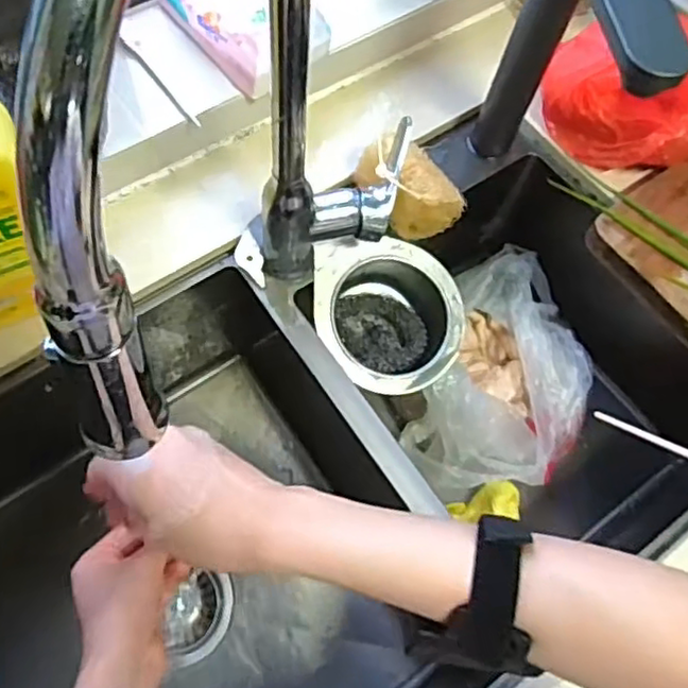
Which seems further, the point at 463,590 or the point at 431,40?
the point at 431,40

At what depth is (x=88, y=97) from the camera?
0.18m

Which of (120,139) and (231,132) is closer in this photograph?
(120,139)

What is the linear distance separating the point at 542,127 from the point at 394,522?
46.4 cm

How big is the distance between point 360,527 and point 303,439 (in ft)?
1.30

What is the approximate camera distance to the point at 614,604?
12.89 inches

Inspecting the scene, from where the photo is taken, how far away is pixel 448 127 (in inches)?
26.76

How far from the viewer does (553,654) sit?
33.7 cm

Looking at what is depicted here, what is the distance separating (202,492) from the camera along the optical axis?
37.3 centimetres

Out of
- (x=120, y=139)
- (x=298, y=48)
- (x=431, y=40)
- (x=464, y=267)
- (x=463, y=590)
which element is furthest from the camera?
(x=464, y=267)

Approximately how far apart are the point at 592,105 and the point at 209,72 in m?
0.35

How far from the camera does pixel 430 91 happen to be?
723mm

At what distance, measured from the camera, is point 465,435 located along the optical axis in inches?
27.94

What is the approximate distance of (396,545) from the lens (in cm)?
35.6

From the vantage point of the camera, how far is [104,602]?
0.42m

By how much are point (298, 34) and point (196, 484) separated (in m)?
0.25

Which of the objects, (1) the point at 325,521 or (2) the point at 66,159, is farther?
(1) the point at 325,521

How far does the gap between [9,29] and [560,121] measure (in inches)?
20.04

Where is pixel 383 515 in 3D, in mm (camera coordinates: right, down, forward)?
(18, 82, 365)

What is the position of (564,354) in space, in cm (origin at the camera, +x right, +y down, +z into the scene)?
(22.8, 0.5, 75.7)

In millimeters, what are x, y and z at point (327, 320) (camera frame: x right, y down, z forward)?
(-16, -24, 609)

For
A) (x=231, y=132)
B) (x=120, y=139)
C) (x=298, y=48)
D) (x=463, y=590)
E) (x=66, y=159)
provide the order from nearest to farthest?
(x=66, y=159)
(x=463, y=590)
(x=298, y=48)
(x=120, y=139)
(x=231, y=132)

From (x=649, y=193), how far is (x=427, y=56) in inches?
10.43
